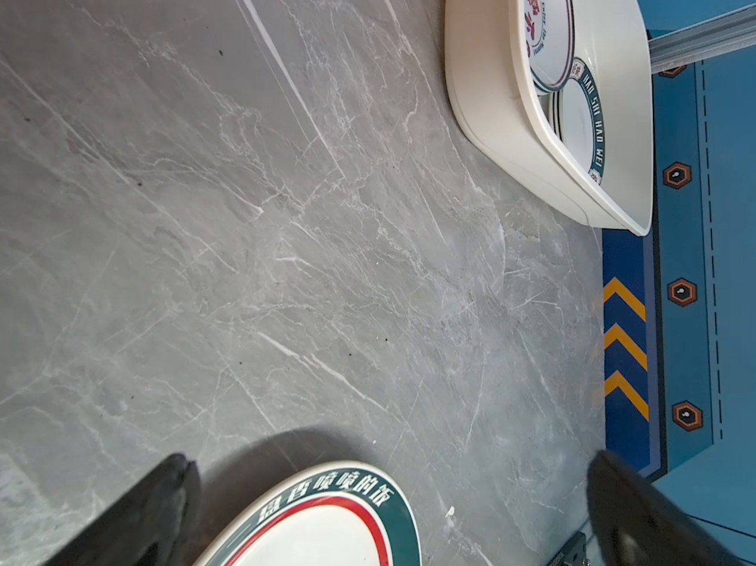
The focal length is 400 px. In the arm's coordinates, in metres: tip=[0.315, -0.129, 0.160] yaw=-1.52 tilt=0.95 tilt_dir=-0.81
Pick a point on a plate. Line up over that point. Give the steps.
Plate: at (320, 547)
Where the gripper would land: (163, 380)
Error right in the image ≈ 0.093 m
Error up in the image ≈ -0.111 m
Image right, in the arm's axes = (cos(yaw), sin(yaw)) = (cos(-1.52), sin(-1.52)) = (0.051, -0.999)
Image up, in the arm's axes = (-sin(yaw), cos(yaw)) = (0.999, 0.051)
Move = error right * image right + error up * image up = 0.093 * (0.051, -0.999) + (-0.111) * (0.999, 0.051) = (-0.106, -0.099) m
Target = tip + move = (0.315, -0.129) + (-0.106, -0.099) = (0.209, -0.228) m
Distance to move = sqrt((-0.106)^2 + (-0.099)^2) = 0.145 m
Lined up before the move (within 0.02 m)? 0.145 >= 0.02, so no
